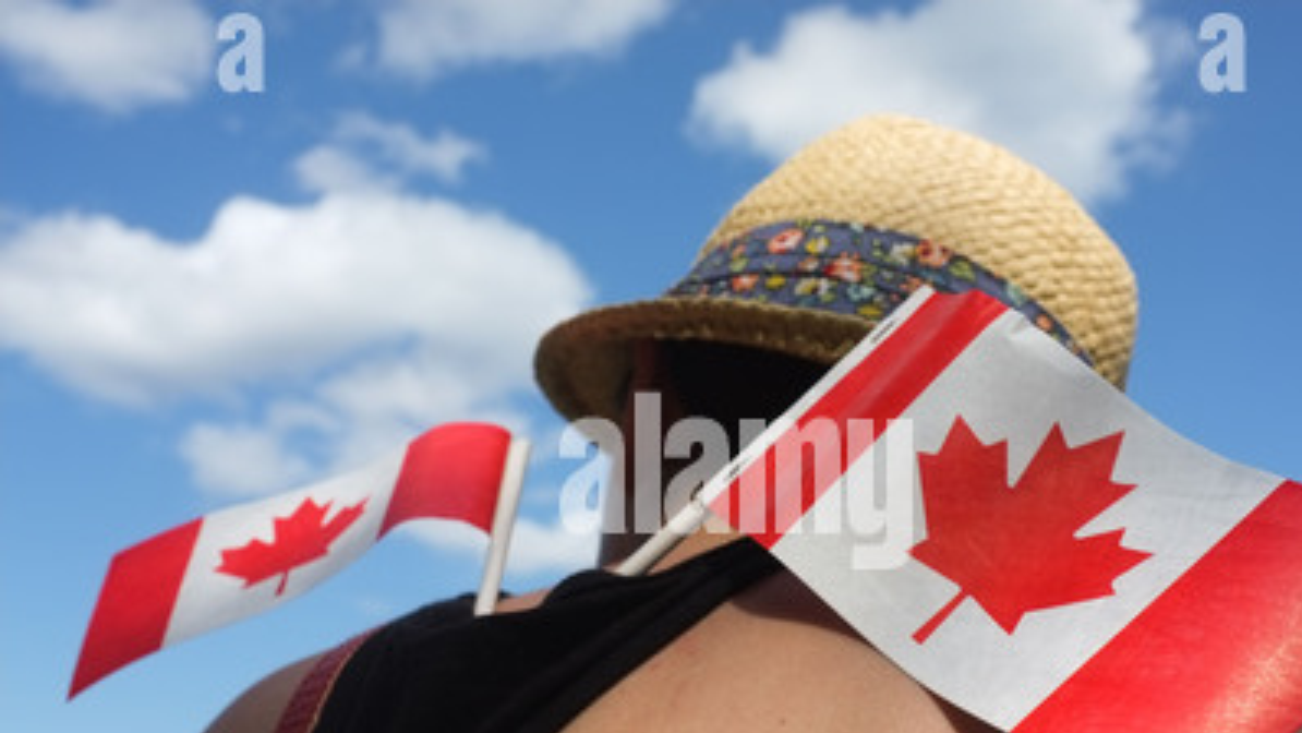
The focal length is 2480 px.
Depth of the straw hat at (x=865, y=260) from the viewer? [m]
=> 0.94 meters from the camera.
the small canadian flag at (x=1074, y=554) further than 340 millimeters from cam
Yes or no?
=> yes
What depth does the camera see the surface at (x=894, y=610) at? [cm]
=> The depth is 75 centimeters.
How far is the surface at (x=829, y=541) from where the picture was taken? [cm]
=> Looks like 78 centimeters.
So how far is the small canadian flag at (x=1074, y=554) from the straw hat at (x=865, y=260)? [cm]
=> The distance is about 21 centimeters.
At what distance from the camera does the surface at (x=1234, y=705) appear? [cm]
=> The surface at (x=1234, y=705) sits about 71 centimeters away.
